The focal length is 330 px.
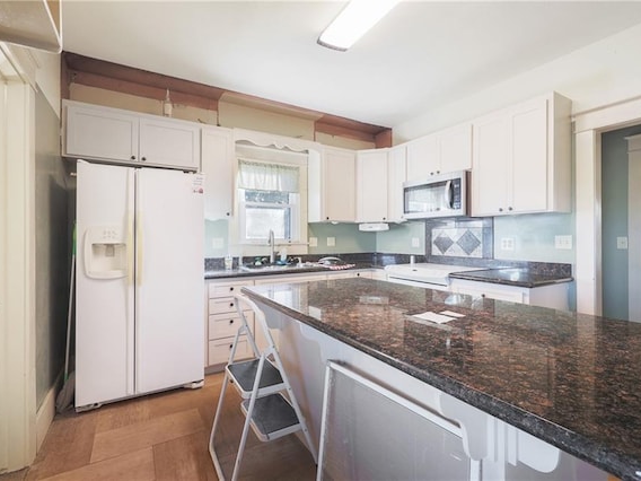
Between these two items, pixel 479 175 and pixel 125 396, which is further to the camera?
pixel 479 175

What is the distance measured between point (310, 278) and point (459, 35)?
238 cm

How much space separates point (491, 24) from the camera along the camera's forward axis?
2192 millimetres

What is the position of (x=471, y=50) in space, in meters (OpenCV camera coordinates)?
(1.15, -1.45, 2.50)

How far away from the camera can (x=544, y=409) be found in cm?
55

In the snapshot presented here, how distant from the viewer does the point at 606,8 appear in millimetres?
2064

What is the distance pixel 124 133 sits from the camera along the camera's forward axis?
271 centimetres

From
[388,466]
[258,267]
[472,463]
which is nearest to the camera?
[472,463]

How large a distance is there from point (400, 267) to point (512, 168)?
1.38 metres

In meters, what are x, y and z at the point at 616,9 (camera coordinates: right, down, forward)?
(1.88, -1.46, 2.08)

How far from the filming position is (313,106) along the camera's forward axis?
3538 millimetres

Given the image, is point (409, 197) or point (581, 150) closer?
point (581, 150)

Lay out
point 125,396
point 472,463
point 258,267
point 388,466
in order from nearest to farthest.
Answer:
point 472,463
point 388,466
point 125,396
point 258,267

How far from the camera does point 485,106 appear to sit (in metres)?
3.17

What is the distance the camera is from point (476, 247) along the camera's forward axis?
332 centimetres

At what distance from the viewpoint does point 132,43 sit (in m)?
2.38

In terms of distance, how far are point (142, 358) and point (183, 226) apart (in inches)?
39.9

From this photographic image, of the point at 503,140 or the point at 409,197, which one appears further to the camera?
the point at 409,197

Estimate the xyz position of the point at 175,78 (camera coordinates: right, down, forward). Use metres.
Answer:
(-1.30, -1.45, 2.91)

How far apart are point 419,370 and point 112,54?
3102 millimetres

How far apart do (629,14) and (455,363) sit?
2.80 m

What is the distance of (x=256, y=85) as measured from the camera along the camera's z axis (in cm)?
303

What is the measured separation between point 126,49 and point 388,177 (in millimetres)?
2799
